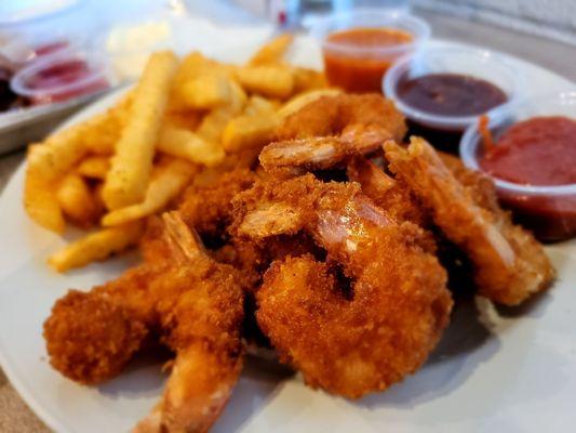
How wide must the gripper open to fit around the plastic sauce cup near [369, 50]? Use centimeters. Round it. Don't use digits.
Six centimetres
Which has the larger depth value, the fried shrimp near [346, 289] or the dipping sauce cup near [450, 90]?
The dipping sauce cup
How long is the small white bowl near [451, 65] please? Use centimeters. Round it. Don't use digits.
Seven centimetres
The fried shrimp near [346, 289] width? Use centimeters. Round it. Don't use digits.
Six centimetres
